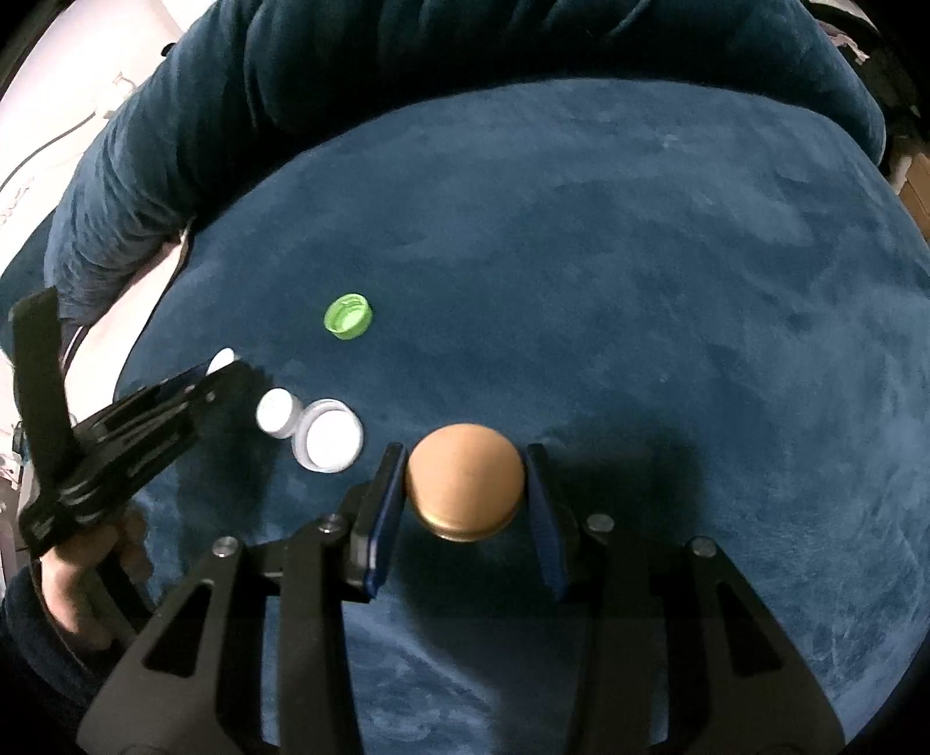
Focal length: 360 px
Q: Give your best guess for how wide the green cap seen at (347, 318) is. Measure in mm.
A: Maybe 30mm.
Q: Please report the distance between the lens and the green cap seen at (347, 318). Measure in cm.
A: Estimated at 21.6cm.
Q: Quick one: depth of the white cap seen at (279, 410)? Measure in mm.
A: Estimated at 196mm.
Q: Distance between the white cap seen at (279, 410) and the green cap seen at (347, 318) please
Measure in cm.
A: The distance is about 7.2cm.
